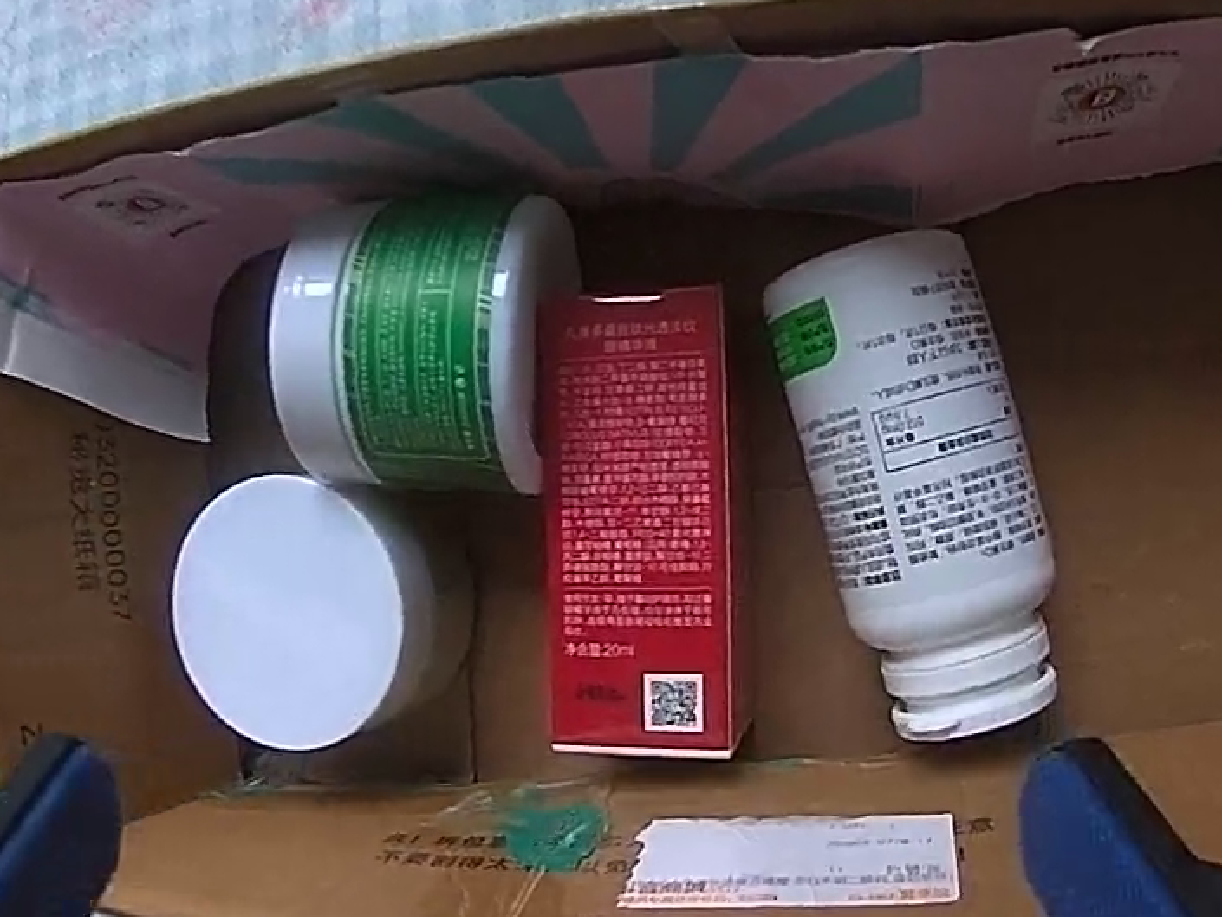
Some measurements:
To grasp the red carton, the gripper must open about 4.2 cm.
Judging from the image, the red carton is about 10.2 cm long.
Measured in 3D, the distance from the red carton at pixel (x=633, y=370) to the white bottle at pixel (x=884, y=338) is 5.6 cm.
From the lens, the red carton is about 23.3 cm away.
